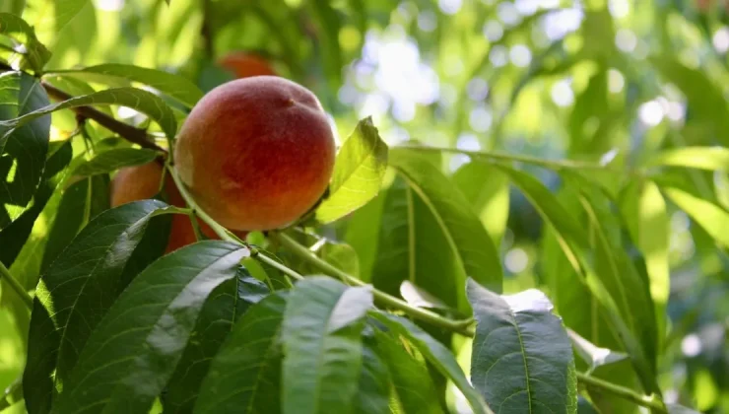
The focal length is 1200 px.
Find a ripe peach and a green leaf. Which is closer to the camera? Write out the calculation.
Ripe peach: pixel (257, 153), depth ≈ 48.8 cm
Green leaf: pixel (587, 275), depth ≈ 58.9 cm
Comparison: 48.8 < 58.9
Closer to the camera: ripe peach
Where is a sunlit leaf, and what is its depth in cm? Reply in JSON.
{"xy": [650, 241], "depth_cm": 67.2}
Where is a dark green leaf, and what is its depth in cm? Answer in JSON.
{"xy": [141, 77], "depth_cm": 52.2}
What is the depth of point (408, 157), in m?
0.591
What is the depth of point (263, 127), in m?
0.490
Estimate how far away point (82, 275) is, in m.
0.438
